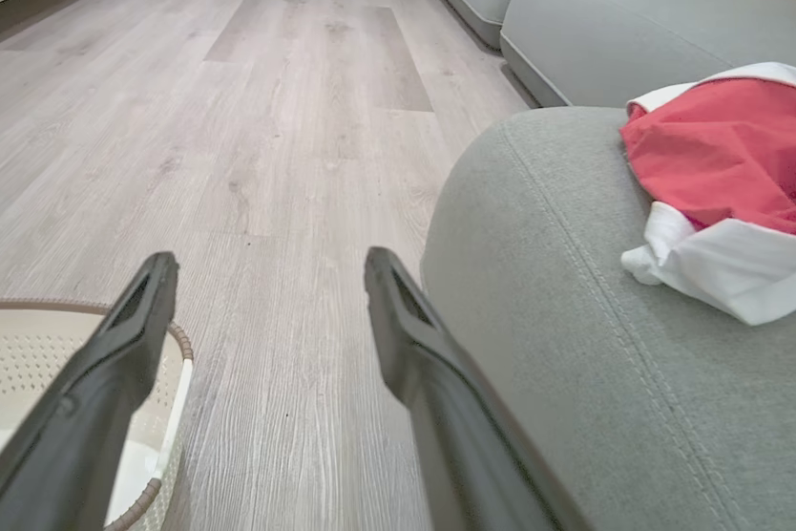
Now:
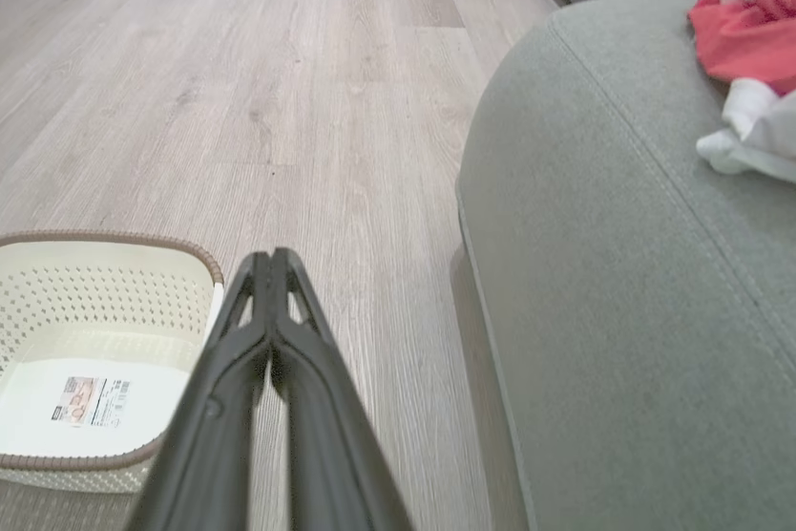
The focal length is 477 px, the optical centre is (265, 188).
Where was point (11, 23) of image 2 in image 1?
[3, 83]
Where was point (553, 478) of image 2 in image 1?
out of view
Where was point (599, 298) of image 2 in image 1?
[542, 393]
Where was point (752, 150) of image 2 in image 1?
[666, 272]
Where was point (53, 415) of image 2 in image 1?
hidden
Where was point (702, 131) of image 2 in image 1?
[628, 242]
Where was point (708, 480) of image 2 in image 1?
out of view
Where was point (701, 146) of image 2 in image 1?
[625, 259]
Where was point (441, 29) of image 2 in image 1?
[413, 112]
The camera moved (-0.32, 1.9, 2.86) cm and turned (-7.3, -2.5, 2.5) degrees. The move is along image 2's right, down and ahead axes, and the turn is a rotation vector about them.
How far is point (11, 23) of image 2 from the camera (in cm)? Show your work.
Match in image 1: (3, 83)
Lens distortion: small
Without the rotation = (3, 83) rotated by (7.3, 2.5, -2.5) degrees = (15, 32)
Parallax in y = 32 − 23 = 9 px, too small to triangulate
Depth by eye ≈ 142.2 cm
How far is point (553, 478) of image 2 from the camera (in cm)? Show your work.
Match in image 1: out of view, so can't triangulate
Depth by eye ≈ 31.7 cm
